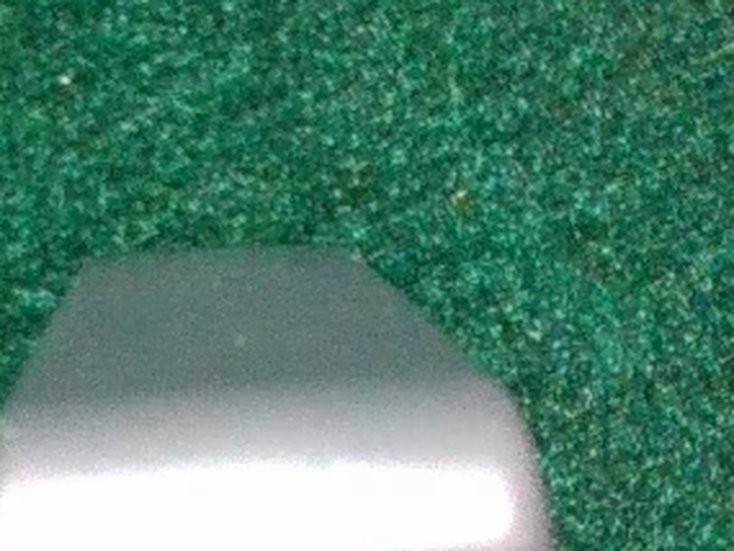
I'd like the distance from the camera to the surface at <52, 222>.
A) 11.1 cm
B) 18.3 cm
-> B)
Report the point-to-point distance between the surface at <325, 52> and the surface at <372, 153>.
-> 1.3 cm
How far does the camera sit from the surface at <722, 145>?
A) 76.2 cm
B) 30.3 cm
C) 19.1 cm
D) 48.1 cm
-> C)
